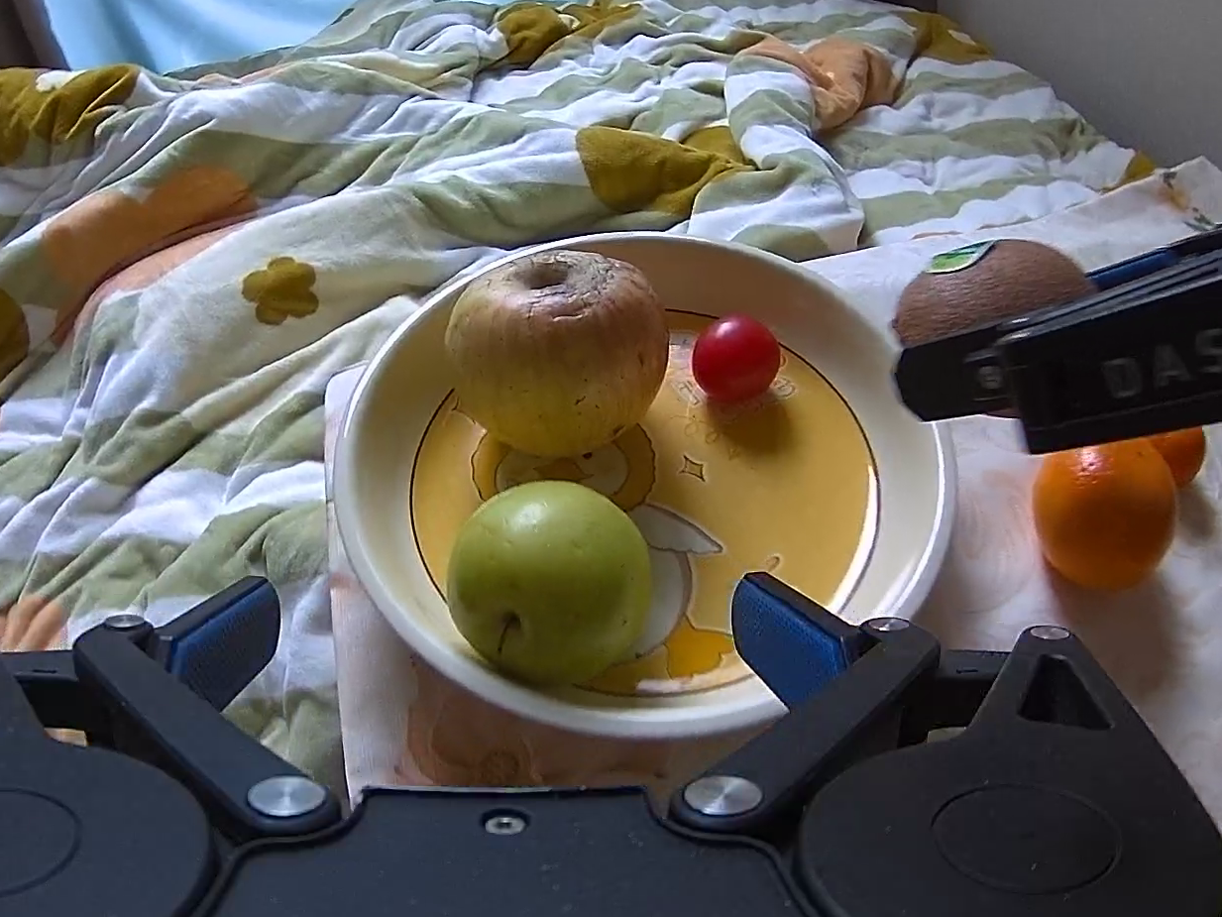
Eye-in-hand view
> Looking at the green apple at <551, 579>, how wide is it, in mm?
Approx. 52 mm.
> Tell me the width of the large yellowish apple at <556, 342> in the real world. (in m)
Approx. 0.066 m.
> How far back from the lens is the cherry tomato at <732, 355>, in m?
Approx. 0.244 m.
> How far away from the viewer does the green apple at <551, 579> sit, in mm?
Approx. 173 mm.
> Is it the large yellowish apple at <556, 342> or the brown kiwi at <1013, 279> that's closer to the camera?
The brown kiwi.
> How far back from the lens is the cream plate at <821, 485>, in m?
Approx. 0.229 m.
